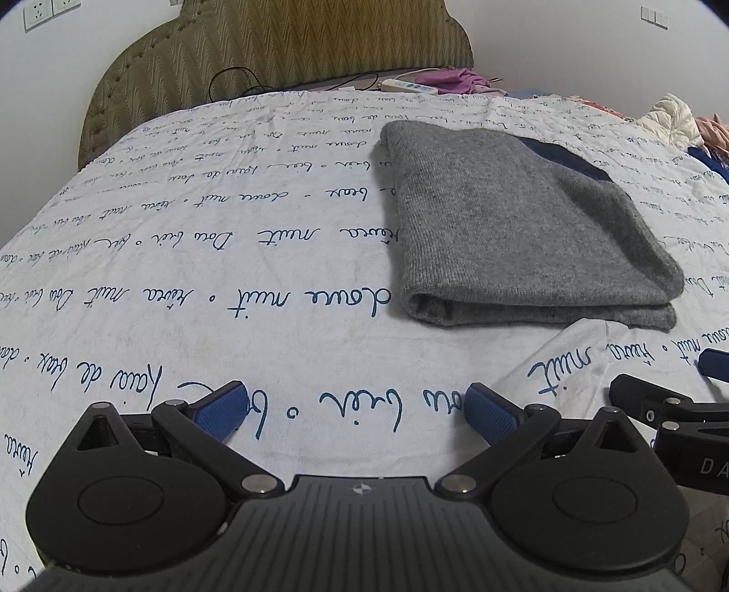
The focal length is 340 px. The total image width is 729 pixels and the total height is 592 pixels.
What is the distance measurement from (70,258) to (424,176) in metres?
0.327

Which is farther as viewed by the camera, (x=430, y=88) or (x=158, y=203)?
(x=430, y=88)

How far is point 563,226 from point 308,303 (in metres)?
0.189

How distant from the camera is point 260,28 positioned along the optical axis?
781mm

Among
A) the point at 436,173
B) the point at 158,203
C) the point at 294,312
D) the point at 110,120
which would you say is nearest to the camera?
the point at 294,312

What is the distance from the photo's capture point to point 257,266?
0.710 ft

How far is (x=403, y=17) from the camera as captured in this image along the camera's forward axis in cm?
114.1

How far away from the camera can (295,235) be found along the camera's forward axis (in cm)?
24.1

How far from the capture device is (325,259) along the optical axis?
21.8cm

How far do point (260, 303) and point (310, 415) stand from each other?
78 mm

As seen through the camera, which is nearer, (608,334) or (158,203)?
(608,334)

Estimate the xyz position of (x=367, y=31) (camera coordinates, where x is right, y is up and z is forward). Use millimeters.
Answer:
(34, 1127, 1069)

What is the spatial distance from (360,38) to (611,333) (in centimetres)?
142.6

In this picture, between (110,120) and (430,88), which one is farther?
(430,88)

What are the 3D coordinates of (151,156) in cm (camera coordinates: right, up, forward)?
(-32.8, 23.3, 42.6)

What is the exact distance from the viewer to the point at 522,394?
0.142 metres

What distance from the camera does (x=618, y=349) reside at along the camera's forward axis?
159mm

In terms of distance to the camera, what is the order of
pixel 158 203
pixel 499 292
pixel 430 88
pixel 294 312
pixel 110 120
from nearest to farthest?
pixel 499 292 < pixel 294 312 < pixel 158 203 < pixel 110 120 < pixel 430 88

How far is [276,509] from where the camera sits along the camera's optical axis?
2.10 inches

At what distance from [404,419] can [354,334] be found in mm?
53

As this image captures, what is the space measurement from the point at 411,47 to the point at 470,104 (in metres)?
1.100

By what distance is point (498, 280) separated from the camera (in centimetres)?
16.3

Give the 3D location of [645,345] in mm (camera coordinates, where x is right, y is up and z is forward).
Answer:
(182, -26, 158)
